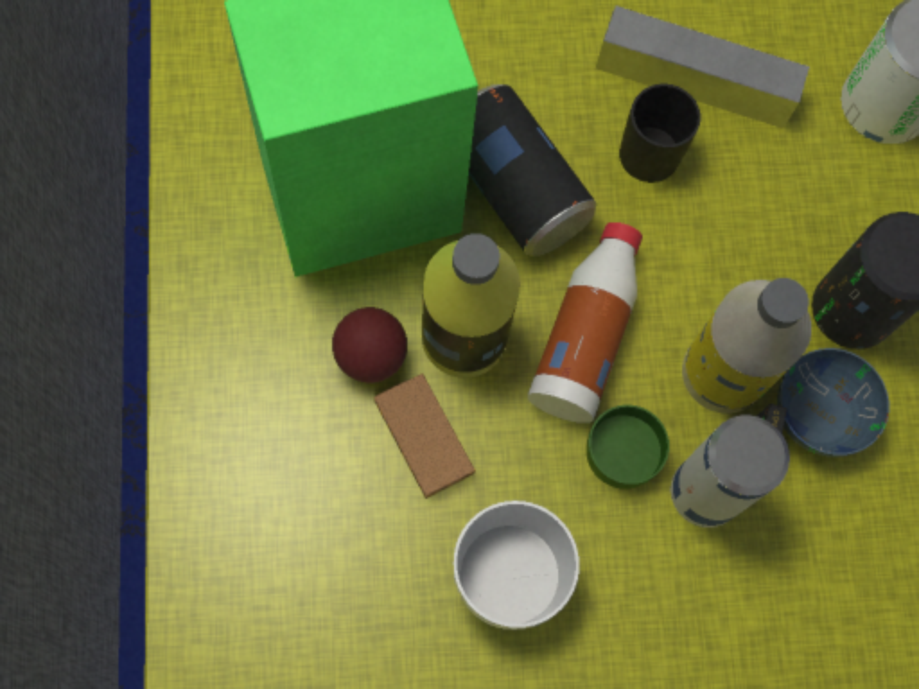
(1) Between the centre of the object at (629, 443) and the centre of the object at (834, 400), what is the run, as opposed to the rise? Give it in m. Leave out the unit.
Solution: 0.153
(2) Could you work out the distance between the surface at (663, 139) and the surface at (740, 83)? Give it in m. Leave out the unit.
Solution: 0.074
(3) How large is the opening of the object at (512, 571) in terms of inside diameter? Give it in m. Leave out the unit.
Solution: 0.081
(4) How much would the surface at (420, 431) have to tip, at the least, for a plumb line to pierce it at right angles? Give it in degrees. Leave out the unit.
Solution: 0
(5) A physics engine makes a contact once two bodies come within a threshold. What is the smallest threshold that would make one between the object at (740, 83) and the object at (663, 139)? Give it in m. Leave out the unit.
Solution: 0.033
